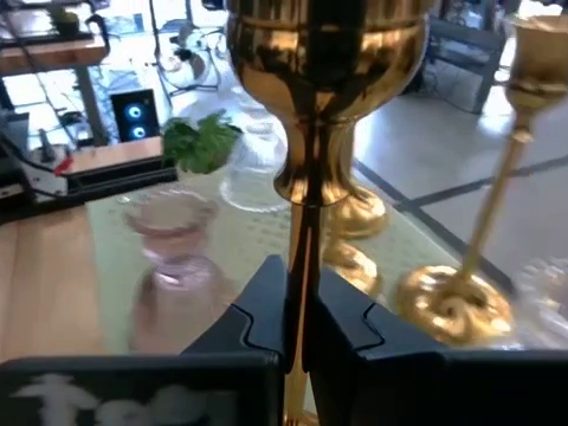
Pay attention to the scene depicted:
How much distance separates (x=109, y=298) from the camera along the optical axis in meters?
0.232

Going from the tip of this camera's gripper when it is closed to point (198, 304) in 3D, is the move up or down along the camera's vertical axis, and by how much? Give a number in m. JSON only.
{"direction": "down", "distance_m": 0.027}

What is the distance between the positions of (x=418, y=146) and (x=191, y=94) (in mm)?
1818

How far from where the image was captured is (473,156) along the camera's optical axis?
7.970 ft

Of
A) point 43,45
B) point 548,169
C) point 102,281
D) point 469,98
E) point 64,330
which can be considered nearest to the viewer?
point 102,281

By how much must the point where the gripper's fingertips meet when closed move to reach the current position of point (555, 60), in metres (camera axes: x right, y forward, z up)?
(0.089, 0.027, 0.071)

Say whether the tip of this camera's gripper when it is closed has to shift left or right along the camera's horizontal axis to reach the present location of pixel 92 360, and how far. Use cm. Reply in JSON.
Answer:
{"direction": "left", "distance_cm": 2.1}

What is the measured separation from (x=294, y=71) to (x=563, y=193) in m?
2.548

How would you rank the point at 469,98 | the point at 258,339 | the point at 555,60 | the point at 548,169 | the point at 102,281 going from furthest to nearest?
the point at 469,98 → the point at 548,169 → the point at 102,281 → the point at 555,60 → the point at 258,339

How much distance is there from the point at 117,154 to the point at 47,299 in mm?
320

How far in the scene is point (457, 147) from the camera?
8.302 ft

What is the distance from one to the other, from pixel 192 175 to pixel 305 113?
479mm

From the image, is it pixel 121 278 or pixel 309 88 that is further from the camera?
pixel 121 278

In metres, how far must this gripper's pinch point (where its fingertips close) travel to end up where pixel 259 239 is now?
0.179

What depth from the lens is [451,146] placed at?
100.20 inches

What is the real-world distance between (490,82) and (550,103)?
3286 mm

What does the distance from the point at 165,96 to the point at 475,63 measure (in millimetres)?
2416

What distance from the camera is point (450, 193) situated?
209.8cm

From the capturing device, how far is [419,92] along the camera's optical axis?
10.925 feet

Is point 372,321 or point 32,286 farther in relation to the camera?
point 32,286

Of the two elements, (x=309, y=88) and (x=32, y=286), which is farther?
(x=32, y=286)

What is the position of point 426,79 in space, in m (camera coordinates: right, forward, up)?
(1.198, 3.301, 1.124)

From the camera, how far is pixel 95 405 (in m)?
0.033

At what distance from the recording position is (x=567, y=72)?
138mm

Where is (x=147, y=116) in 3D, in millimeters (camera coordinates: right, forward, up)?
(-758, 2077, 534)

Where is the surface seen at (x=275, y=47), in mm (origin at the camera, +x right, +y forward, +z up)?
(-2, 65, 28)

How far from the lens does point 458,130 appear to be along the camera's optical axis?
8.941 feet
